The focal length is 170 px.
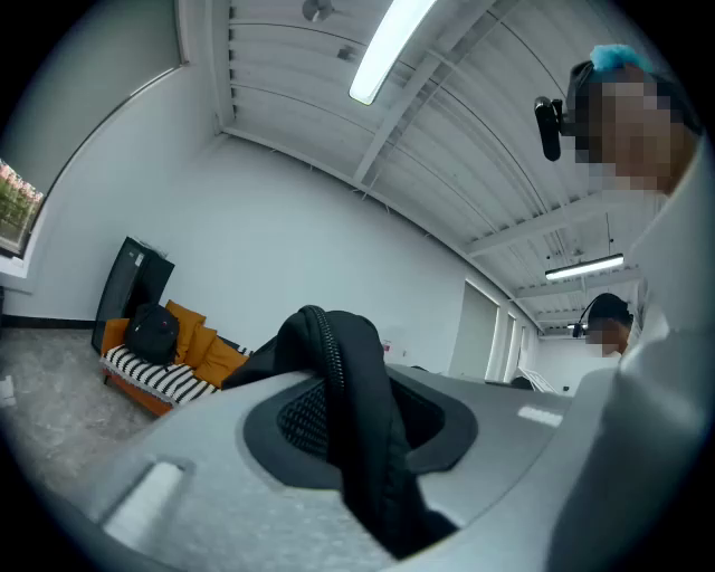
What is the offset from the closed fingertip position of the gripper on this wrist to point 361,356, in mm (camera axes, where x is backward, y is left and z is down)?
(23, 6, -14)

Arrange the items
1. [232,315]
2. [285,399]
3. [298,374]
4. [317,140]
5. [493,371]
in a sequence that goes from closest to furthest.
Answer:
1. [285,399]
2. [298,374]
3. [232,315]
4. [317,140]
5. [493,371]

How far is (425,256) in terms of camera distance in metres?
2.40

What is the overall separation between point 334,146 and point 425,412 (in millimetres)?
2432

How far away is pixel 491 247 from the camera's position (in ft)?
6.99

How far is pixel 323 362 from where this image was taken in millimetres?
84

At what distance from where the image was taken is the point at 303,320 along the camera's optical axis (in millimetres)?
98

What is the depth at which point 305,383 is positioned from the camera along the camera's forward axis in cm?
7.4

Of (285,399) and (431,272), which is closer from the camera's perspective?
(285,399)

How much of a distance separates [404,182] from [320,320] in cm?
236.7

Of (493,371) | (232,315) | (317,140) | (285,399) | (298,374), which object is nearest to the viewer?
(285,399)

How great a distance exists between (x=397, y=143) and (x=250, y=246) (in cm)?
191.0

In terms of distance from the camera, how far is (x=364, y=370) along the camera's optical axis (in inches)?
3.25

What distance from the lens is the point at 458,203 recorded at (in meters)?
1.93

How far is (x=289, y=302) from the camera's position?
1.62m

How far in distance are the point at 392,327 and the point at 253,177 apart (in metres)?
2.54

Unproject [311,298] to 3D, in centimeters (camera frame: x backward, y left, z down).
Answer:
(-170.4, 48.3, 15.2)

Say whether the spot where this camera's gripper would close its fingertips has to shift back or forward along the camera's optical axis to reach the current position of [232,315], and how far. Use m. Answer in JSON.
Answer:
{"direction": "forward", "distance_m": 1.283}

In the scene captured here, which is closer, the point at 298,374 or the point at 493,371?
the point at 298,374

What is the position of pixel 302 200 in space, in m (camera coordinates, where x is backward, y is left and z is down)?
(-1.860, 0.671, -1.014)

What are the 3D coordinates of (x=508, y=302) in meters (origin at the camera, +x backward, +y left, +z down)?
(-3.316, -3.715, 0.443)

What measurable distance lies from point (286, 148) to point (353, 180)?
3.119 ft

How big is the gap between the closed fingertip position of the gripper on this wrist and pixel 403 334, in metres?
1.78

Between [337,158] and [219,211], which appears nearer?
[219,211]

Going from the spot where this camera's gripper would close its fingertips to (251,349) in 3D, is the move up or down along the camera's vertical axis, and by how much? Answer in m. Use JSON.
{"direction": "down", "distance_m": 0.570}

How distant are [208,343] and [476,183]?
319.5 cm

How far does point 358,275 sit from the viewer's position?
1.94m
